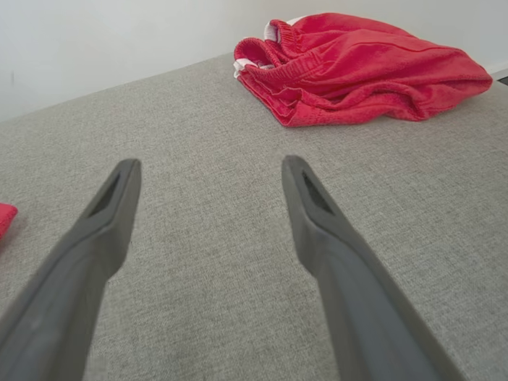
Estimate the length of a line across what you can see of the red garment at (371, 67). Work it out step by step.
Physical span ≈ 20.0 cm
Endpoints: (234, 73), (476, 63)
Span in pixels = √((476 − 234)² + (73 − 63)²) = 242 px
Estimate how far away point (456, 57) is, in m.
0.26
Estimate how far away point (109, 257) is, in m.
0.08
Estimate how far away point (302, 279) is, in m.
0.17
